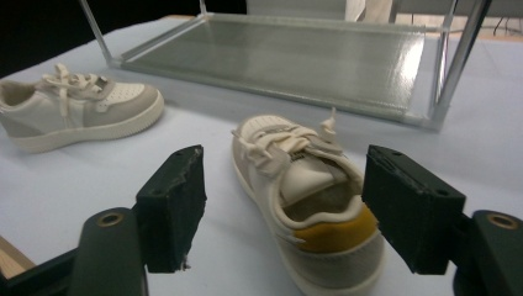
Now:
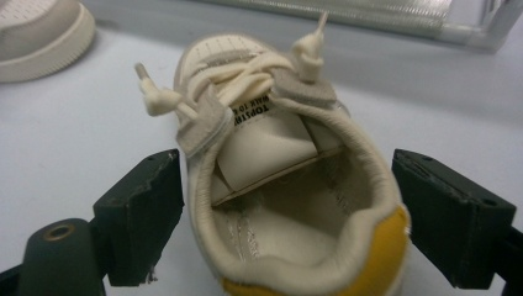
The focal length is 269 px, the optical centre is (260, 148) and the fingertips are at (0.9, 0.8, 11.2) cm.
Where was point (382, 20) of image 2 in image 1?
[366, 109]
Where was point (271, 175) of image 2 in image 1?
[308, 192]
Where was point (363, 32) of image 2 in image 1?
[354, 116]
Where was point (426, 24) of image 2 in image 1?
[394, 112]
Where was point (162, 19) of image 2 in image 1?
[210, 101]
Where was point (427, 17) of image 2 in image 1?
[394, 108]
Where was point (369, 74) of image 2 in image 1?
[360, 143]
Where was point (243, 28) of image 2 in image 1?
[272, 110]
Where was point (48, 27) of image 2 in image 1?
[138, 104]
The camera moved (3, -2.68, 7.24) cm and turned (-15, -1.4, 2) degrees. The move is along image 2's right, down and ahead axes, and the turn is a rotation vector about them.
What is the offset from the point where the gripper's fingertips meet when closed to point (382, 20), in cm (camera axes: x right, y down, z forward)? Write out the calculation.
In image 1: (366, 109)
Lens distortion: small
Without the rotation = (366, 109) rotated by (15, 1.4, -2) degrees = (380, 27)
Shift in y = 27 - 20 = 7 px, too small to triangulate
Estimated depth ≈ 18.6 cm
Right of the camera ≈ 8.6 cm
Down from the camera ≈ -9.0 cm
Offset = (right, down, depth) - fingertips = (8.6, -9.0, 18.6) - (0.9, 0.8, 11.2) = (7.7, -9.8, 7.4) cm
Would the fingertips close on that exact spot? no
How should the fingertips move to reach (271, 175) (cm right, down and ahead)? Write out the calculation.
In image 1: (308, 192)
Lens distortion: small
Without the rotation = (308, 192) rotated by (15, 1.4, -2) degrees = (315, 119)
Shift in y = 119 - 175 = -56 px
Pixels from centre = 119 - 148 = -29 px
Depth = (focal length * move down - pixels from centre * move ahead) / shift = (269 * (-2.68) - (-29) * 7.24) / (-56) = (-720.92 - (-209.96)) / (-56) = -510.96 / (-56) = 9.1 cm
Right of the camera = (x - centre x) * depth / focal length = (271 - 260) * 9.1 / 269 = 0.4 cm
Down from the camera = (y - centre y) * depth / focal length = (175 - 148) * 9.1 / 269 = 0.9 cm
Offset = (right, down, depth) - fingertips = (0.4, 0.9, 9.1) - (0.9, 0.8, 11.2) = (-0.5, 0.1, -2.1) cm
Would the fingertips close on that exact spot? yes
